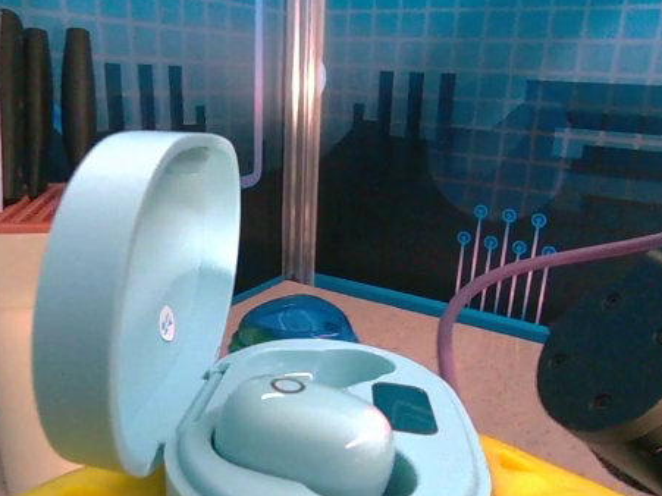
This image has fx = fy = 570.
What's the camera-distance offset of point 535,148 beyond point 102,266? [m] Approx. 0.641 m
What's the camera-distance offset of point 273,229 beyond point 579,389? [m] Approx. 0.679 m
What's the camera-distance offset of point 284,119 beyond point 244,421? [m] Approx. 0.762 m
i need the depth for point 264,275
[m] Approx. 0.862 m
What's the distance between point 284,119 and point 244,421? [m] Approx. 0.791 m
